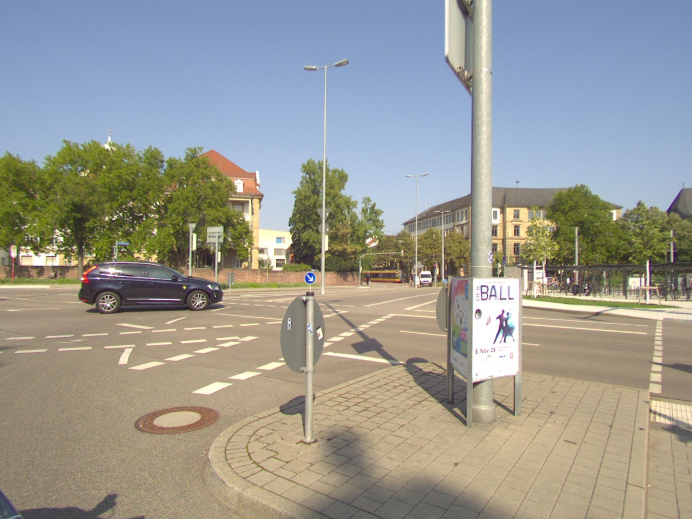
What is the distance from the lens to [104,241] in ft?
189

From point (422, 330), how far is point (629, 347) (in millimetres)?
4101

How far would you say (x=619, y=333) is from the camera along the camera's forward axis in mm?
10429

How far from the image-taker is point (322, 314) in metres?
14.1

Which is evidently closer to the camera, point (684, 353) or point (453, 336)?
point (684, 353)

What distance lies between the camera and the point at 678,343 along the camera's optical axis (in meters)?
9.11

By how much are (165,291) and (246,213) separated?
6470 centimetres

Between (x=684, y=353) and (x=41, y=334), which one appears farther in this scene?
(x=41, y=334)

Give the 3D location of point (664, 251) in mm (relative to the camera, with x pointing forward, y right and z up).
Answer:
(23928, 16670, 419)

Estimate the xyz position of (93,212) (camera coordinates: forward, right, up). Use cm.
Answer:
(4225, -2467, 441)

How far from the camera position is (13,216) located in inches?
2061

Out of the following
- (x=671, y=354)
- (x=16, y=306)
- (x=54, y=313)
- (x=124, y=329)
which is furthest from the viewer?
(x=16, y=306)

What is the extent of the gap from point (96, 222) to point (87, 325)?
36524 mm

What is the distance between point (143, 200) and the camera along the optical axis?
57.2 meters

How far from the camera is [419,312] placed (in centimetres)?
1550

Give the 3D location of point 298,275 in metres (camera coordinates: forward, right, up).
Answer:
(68.13, -7.47, -2.48)

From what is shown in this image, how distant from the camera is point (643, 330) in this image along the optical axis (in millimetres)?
10795

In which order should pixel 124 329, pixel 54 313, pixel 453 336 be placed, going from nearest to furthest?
pixel 453 336 < pixel 124 329 < pixel 54 313

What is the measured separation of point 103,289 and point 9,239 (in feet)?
181

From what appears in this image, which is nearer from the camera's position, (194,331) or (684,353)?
(684,353)

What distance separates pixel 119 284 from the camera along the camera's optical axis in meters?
13.9

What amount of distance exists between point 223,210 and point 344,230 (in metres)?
20.4

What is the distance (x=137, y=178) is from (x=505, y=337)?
59.8 m
